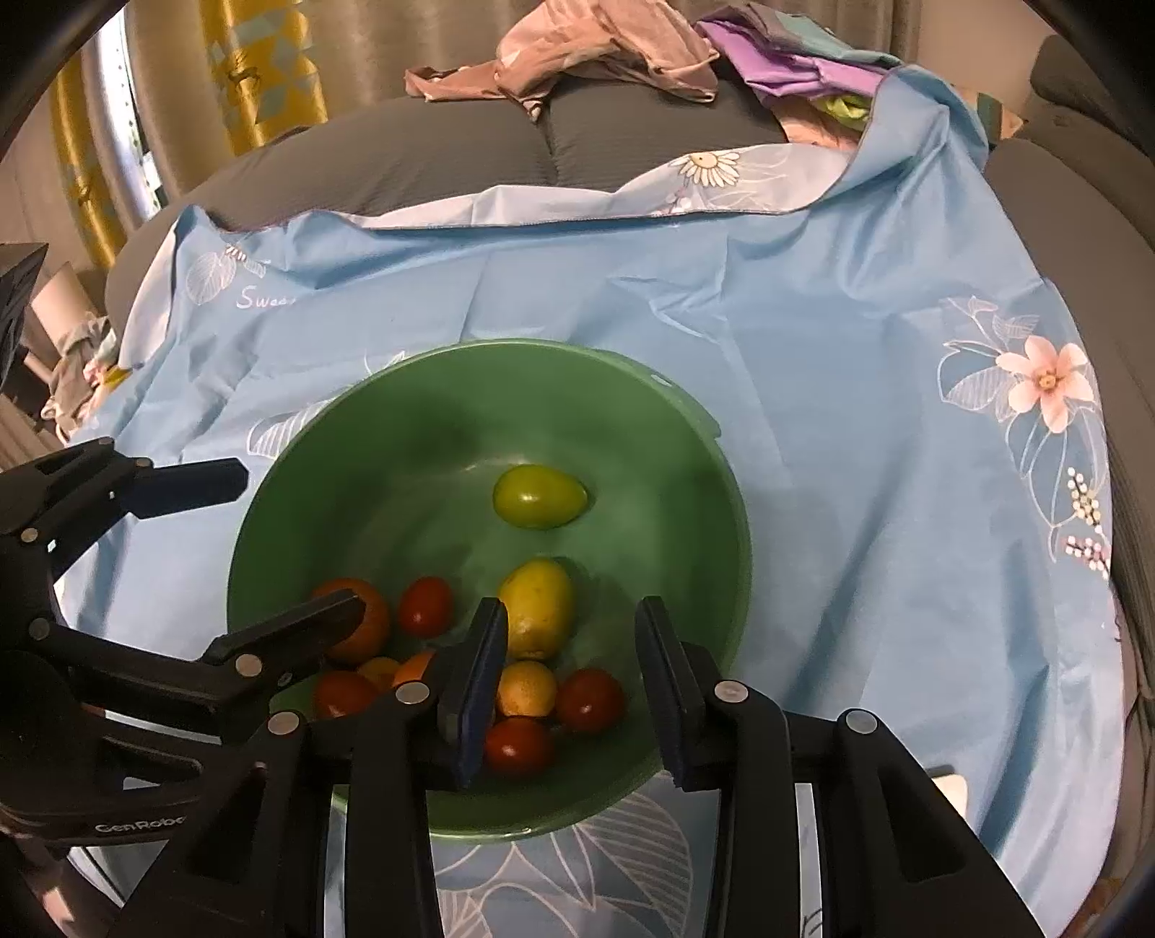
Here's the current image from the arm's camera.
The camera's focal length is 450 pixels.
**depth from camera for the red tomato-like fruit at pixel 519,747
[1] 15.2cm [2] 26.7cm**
1

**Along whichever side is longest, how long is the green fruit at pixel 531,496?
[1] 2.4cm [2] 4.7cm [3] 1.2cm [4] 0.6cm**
2

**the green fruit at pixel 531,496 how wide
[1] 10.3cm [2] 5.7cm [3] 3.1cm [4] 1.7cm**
3

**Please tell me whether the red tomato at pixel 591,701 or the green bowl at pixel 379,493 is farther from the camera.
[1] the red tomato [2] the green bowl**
2

